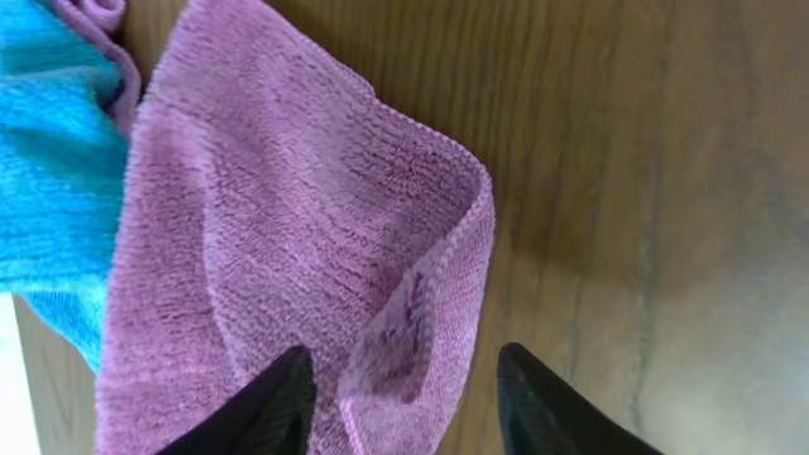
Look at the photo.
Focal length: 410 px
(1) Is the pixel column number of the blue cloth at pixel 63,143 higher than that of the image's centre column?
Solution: no
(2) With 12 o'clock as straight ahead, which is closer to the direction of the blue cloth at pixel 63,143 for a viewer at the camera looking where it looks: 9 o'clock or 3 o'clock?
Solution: 9 o'clock
